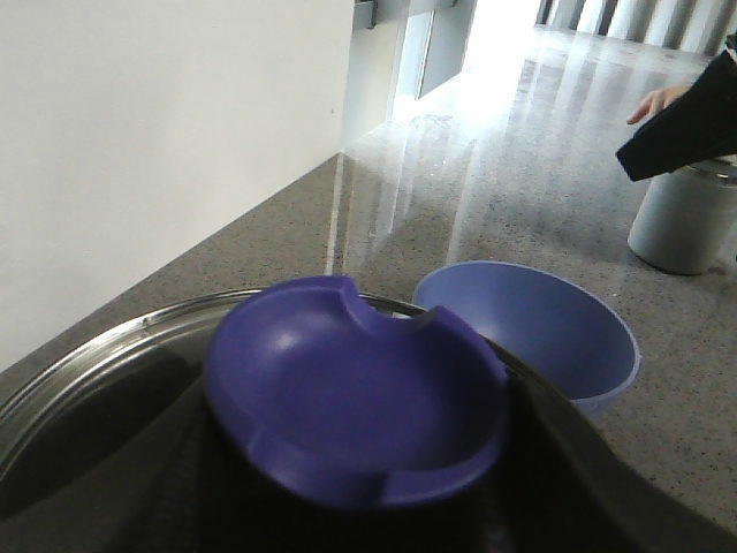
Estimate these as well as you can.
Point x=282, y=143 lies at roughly 62.7 centimeters from the camera.
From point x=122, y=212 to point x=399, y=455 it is 37.6 centimeters.
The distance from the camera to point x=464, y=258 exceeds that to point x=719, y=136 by 28.4 centimeters.
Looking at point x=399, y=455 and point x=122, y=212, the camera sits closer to point x=399, y=455.
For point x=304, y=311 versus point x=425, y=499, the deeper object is point x=304, y=311.
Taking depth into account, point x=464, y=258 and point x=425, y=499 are 49.3 centimeters apart.
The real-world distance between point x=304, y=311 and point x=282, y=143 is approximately 52.1 centimeters.
